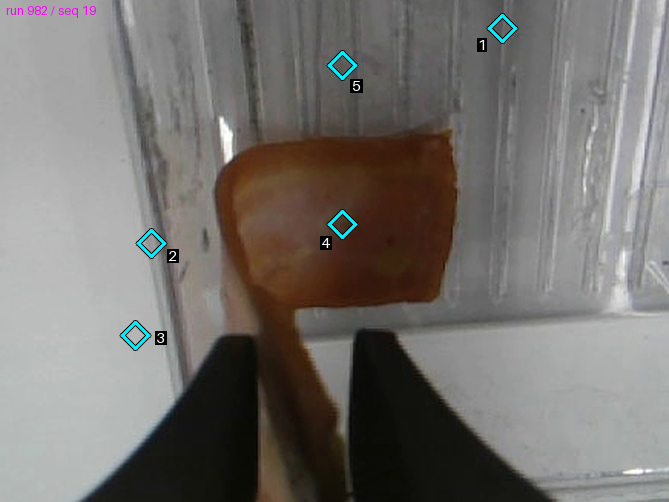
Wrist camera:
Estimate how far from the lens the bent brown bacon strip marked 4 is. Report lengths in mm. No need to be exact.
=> 170
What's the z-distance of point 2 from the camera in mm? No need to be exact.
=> 177
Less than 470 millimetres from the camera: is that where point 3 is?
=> Yes
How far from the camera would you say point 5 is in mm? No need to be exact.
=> 159
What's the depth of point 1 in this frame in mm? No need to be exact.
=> 158
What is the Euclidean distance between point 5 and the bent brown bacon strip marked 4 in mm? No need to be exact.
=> 36
